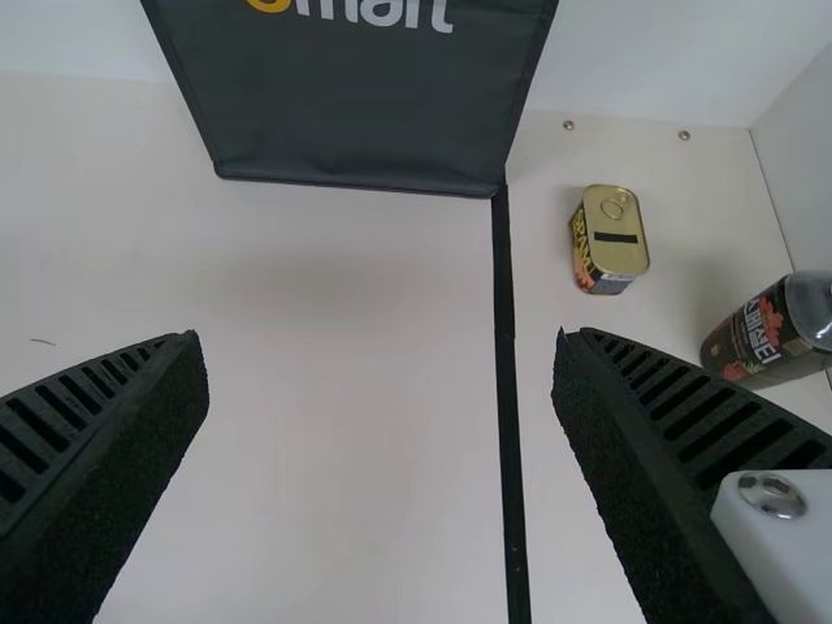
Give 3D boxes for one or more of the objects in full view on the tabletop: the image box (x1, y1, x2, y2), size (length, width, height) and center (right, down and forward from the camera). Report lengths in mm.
- spam can: [569, 185, 650, 295]; [106, 64, 46]; [183, -65, 497] mm

